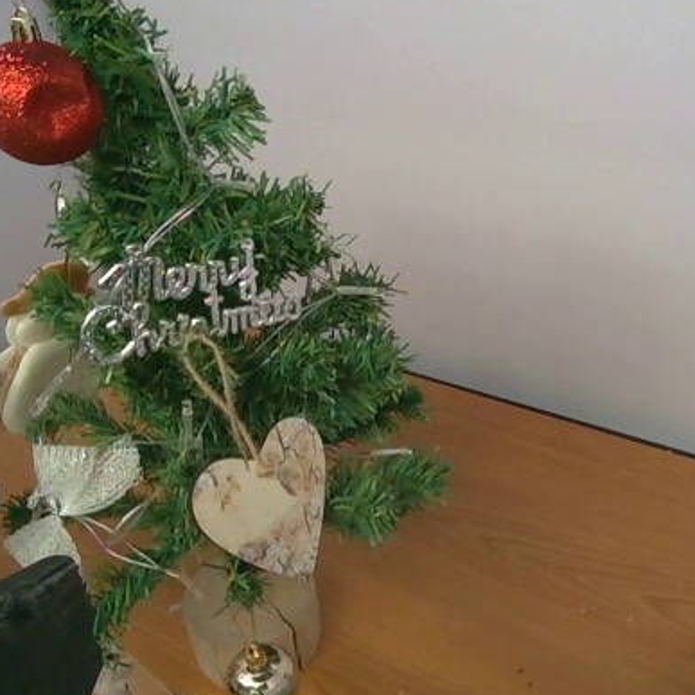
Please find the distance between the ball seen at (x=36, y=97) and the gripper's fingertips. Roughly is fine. 27cm.
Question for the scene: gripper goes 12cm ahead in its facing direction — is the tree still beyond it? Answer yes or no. yes
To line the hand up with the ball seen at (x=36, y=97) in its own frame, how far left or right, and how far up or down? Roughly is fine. Go 16cm left and 4cm up.
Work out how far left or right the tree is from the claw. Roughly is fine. It's 5cm left.
